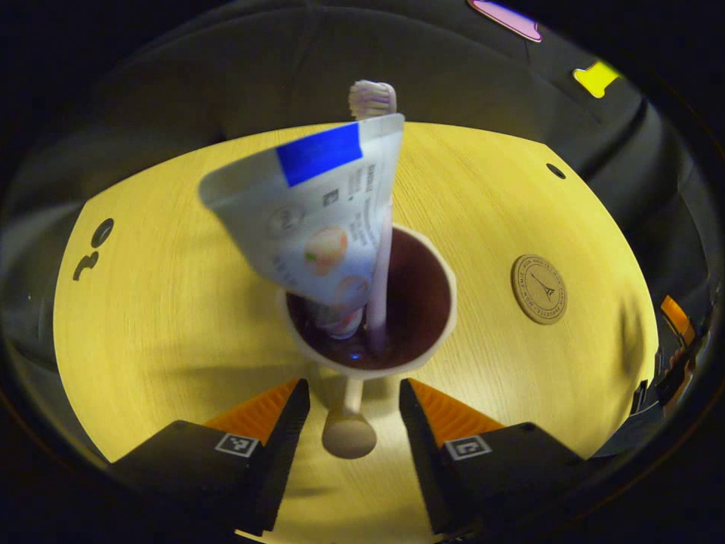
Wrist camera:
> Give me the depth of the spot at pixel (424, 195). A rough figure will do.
26 cm
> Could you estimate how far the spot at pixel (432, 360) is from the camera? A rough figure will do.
18 cm
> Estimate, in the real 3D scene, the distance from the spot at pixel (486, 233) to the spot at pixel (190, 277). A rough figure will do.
31 cm
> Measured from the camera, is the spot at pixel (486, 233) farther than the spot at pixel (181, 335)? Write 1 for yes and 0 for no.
1
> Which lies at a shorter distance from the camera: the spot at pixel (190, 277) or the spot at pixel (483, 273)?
The spot at pixel (190, 277)
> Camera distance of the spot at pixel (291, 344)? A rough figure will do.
18 cm
